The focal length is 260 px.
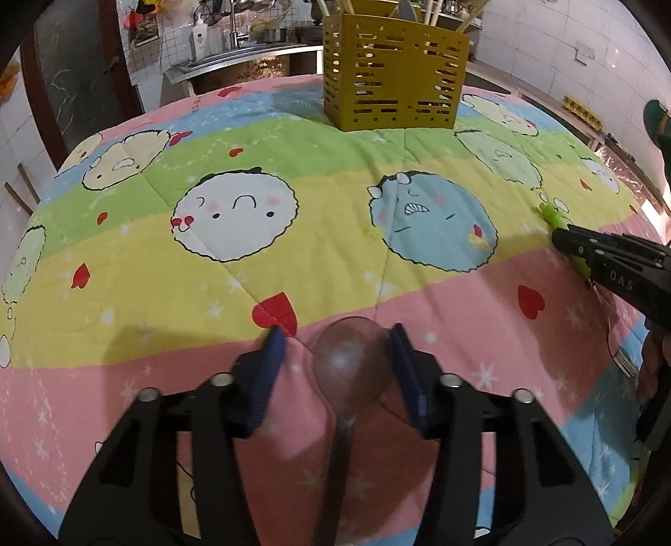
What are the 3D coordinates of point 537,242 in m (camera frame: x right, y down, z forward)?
(0.162, -0.020, 0.162)

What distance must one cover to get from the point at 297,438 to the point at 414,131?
11.34 inches

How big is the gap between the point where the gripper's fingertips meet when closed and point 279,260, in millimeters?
52

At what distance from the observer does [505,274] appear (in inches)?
5.65

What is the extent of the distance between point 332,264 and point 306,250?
0.018 m

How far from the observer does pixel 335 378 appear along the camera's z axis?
109mm

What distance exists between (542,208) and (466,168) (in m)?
0.086

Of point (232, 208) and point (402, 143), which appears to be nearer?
point (232, 208)

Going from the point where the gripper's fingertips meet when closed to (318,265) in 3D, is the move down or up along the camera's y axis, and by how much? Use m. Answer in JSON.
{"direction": "up", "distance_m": 0.036}

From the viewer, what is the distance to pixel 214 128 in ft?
0.799

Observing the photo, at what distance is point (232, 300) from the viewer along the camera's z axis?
0.425 feet

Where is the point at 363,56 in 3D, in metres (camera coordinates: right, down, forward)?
(0.026, -0.197, 0.183)

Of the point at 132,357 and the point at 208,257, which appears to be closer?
the point at 132,357

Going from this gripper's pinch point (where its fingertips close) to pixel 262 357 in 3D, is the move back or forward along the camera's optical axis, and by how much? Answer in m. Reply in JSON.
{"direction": "back", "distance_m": 0.041}

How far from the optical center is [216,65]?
2.099ft

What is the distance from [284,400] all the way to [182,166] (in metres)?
0.223

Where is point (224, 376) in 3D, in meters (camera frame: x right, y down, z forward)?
(-0.037, 0.036, 0.075)

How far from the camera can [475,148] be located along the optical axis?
23.5 centimetres

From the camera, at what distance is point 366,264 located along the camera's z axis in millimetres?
146

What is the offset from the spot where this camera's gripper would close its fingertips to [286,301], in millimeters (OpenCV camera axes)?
(-25, -17, 1)

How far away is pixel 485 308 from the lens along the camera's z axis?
0.130m

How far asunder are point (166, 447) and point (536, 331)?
186 millimetres

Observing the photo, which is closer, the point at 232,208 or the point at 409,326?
the point at 409,326

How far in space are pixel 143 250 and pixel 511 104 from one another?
661 millimetres

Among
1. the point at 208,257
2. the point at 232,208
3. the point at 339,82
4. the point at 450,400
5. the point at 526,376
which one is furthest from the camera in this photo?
the point at 339,82

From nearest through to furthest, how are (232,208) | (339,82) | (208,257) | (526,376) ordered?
(526,376), (208,257), (232,208), (339,82)

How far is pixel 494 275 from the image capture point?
0.143 m
